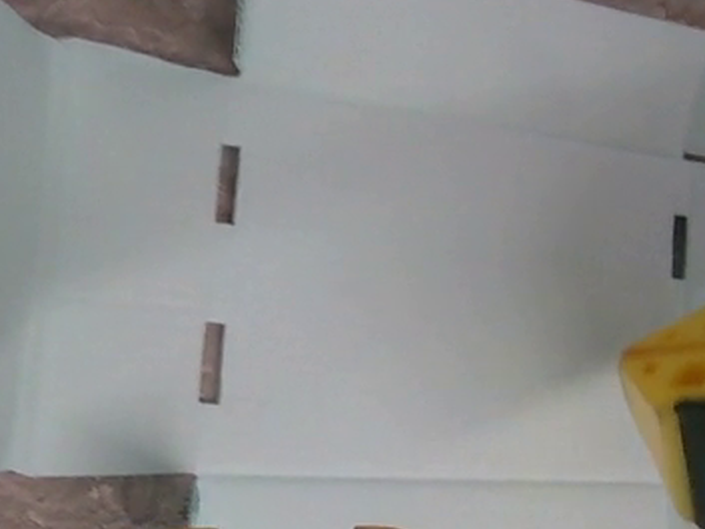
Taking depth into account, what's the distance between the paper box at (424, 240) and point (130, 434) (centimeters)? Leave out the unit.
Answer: 9.6
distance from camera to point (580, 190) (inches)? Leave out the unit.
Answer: 9.7
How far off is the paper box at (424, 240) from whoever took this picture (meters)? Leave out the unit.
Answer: 0.224
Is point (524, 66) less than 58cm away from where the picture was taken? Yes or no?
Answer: Yes.
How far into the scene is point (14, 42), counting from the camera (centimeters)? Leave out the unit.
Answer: 18.3
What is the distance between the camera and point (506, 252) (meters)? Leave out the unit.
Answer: 0.235
